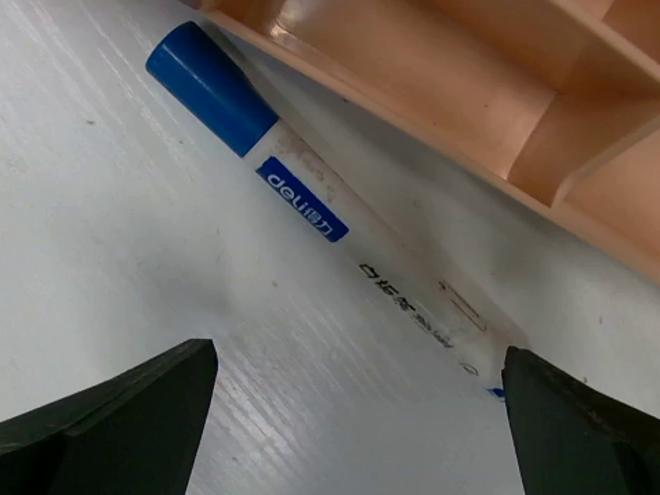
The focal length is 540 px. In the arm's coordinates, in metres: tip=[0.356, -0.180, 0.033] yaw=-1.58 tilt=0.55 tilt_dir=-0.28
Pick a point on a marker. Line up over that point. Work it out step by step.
Marker: at (188, 62)
Where the gripper would land: (346, 324)
Gap right in the picture ~ -0.039 m
Gap up in the picture ~ 0.076 m
Picture right, in the arm's axes = (cos(yaw), sin(yaw)) = (cos(-1.58), sin(-1.58)) = (-0.009, -1.000)
Picture up, in the arm's axes = (-sin(yaw), cos(yaw)) = (1.000, -0.009)
Move = gap right * picture right + gap up * picture up = -0.039 * (-0.009, -1.000) + 0.076 * (1.000, -0.009) = (0.076, 0.038) m
Target = tip + move = (0.356, -0.180) + (0.076, 0.038) = (0.432, -0.142) m
Distance to move = sqrt(0.076**2 + 0.038**2) = 0.085 m
Lined up before the move (within 0.02 m)? 0.085 >= 0.02, so no
